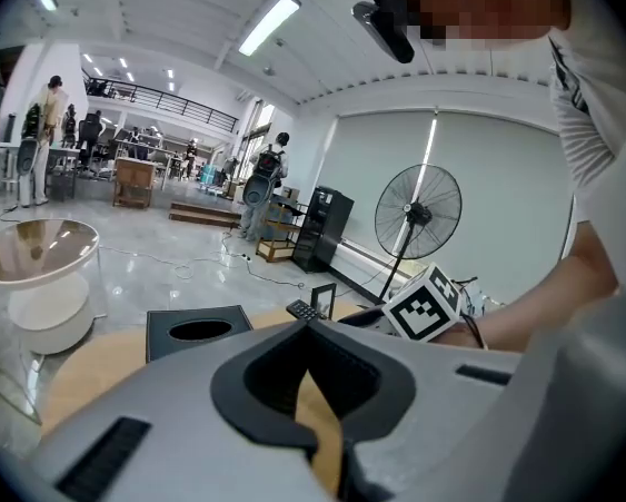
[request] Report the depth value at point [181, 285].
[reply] About 105 centimeters.
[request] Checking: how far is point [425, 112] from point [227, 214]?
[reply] About 370 centimeters.
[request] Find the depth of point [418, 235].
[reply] About 125 centimeters.
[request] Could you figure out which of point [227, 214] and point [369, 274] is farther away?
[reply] Point [227, 214].
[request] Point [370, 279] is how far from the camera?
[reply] About 198 centimeters.
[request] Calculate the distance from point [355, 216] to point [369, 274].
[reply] About 90 centimeters.
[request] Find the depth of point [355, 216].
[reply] About 239 centimeters.
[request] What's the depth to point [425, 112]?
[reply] About 157 centimeters.
